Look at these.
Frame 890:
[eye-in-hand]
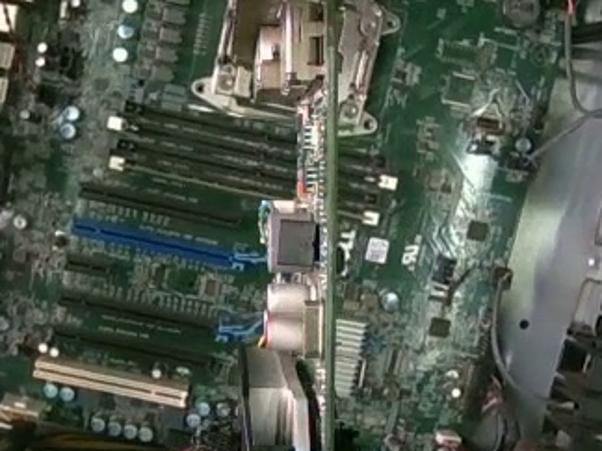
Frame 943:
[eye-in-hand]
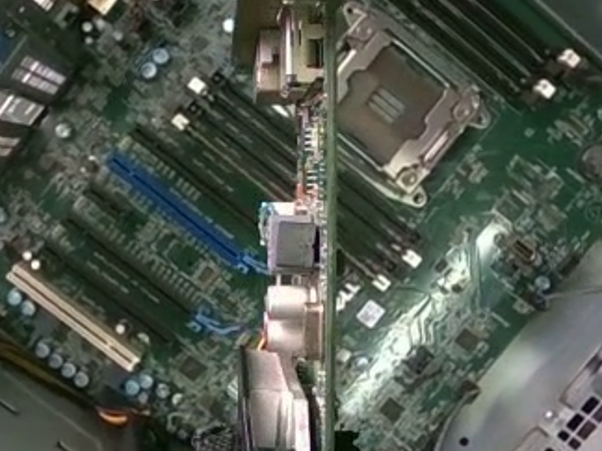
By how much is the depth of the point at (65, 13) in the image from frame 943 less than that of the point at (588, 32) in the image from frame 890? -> 65 mm
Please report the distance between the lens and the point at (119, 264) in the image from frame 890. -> approximately 400 mm
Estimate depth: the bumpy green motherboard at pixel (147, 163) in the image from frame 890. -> approximately 395 mm
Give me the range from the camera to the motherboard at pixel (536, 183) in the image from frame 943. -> approximately 423 mm
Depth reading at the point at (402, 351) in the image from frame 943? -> approximately 422 mm
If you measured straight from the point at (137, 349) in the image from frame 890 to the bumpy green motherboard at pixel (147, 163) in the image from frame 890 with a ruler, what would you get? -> approximately 104 mm
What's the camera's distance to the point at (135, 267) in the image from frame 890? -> approximately 401 mm
